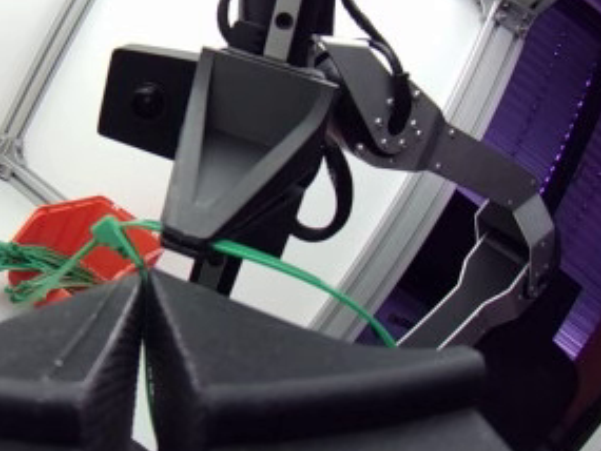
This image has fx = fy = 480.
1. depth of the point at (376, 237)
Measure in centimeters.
approximately 77.3 cm
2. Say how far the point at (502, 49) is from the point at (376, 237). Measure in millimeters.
approximately 376 mm
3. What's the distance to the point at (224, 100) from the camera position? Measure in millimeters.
approximately 155 mm
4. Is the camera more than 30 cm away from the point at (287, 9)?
nope
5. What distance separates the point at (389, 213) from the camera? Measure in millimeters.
approximately 774 mm
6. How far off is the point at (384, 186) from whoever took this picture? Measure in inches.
approximately 31.5 in
